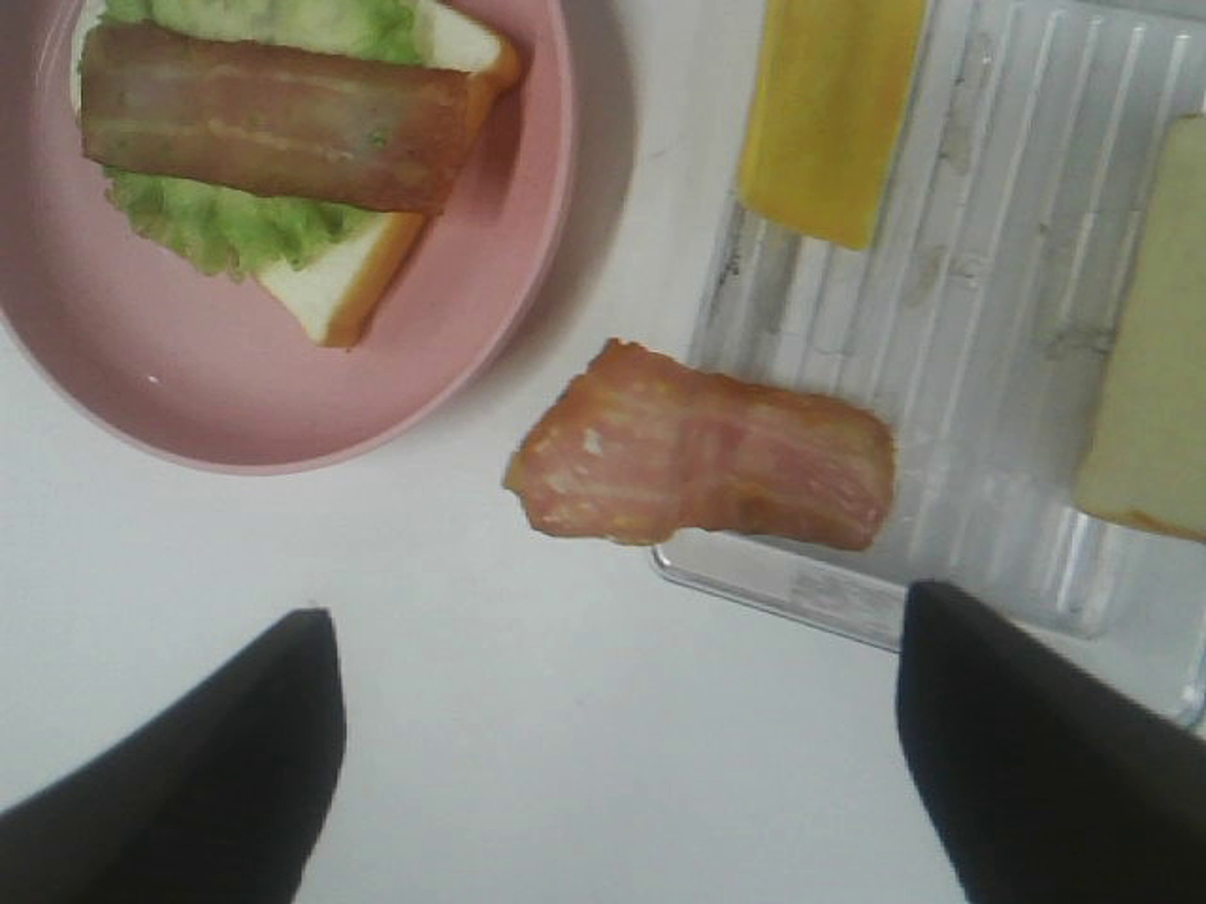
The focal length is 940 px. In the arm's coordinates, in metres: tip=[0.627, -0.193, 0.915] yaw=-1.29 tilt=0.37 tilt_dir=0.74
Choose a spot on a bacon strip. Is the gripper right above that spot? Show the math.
Bacon strip: at (253, 117)
Going straight down, the gripper lands at: (670, 528)
Offset right in the picture: about -0.126 m
Offset up in the picture: about 0.113 m
Picture right, in the arm's axes = (cos(yaw), sin(yaw)) = (cos(-1.29), sin(-1.29)) = (0.277, -0.961)
Picture up, in the arm's axes = (-sin(yaw), cos(yaw)) = (0.961, 0.277)
Move = offset right * picture right + offset up * picture up = -0.126 * (0.277, -0.961) + 0.113 * (0.961, 0.277) = (0.074, 0.152) m
Goal = tip + move = (0.627, -0.193) + (0.074, 0.152) = (0.701, -0.041) m
Length of the move = sqrt(0.074^2 + 0.152^2) = 0.169 m
Lined up (within 0.02 m)? 0.169 >= 0.02, so no
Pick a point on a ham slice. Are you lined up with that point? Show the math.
Ham slice: at (651, 447)
Going straight down, the gripper lands at: (670, 528)
Offset right in the picture: about -0.004 m
Offset up in the picture: about 0.021 m
Picture right, in the arm's axes = (cos(yaw), sin(yaw)) = (cos(-1.29), sin(-1.29)) = (0.277, -0.961)
Picture up, in the arm's axes = (-sin(yaw), cos(yaw)) = (0.961, 0.277)
Move = offset right * picture right + offset up * picture up = -0.004 * (0.277, -0.961) + 0.021 * (0.961, 0.277) = (0.019, 0.010) m
Goal = tip + move = (0.627, -0.193) + (0.019, 0.010) = (0.646, -0.183) m
Length of the move = sqrt(0.019^2 + 0.010^2) = 0.021 m
Lined up (within 0.02 m)? 0.021 >= 0.02, so no
